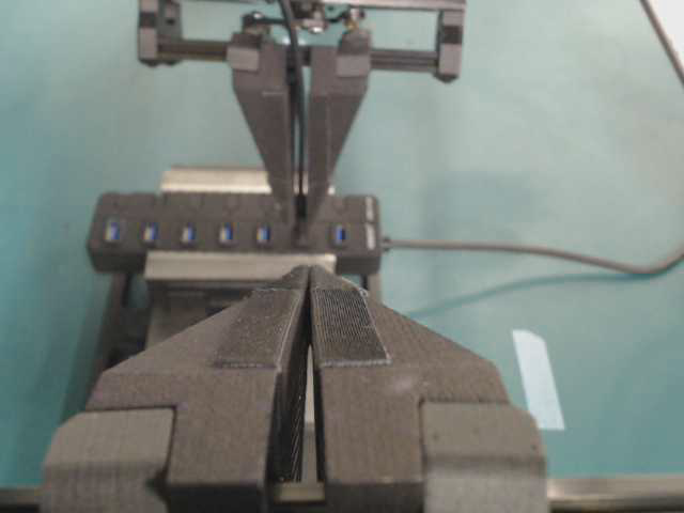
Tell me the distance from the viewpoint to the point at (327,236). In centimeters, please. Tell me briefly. Somewhere near 38.3 centimetres.
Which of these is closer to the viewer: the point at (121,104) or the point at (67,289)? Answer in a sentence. It looks like the point at (67,289) is nearer.
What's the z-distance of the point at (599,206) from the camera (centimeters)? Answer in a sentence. The depth is 47.3 centimetres.
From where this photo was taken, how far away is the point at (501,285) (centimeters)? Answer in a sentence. It's roughly 43.0 centimetres from the lens.
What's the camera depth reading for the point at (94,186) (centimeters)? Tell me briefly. 46.7 centimetres from the camera.
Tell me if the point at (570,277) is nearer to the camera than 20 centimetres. no
